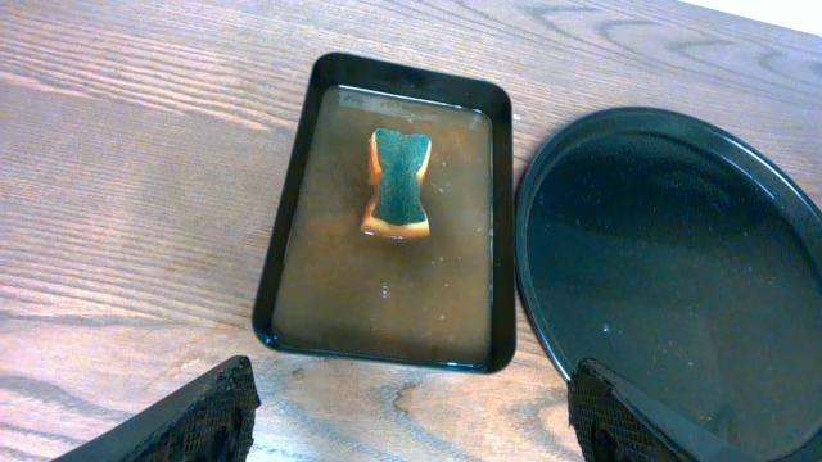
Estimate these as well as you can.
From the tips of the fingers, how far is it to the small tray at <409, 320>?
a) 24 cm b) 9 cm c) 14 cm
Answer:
a)
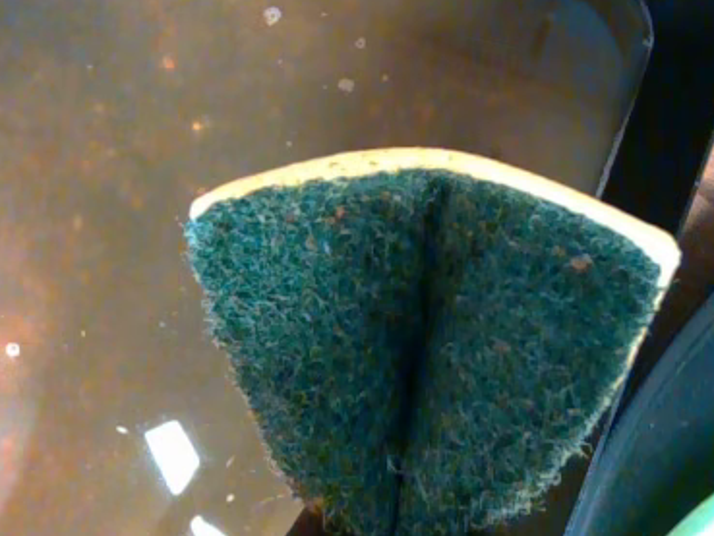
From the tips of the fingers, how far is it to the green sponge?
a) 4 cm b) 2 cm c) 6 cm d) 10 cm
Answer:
a)
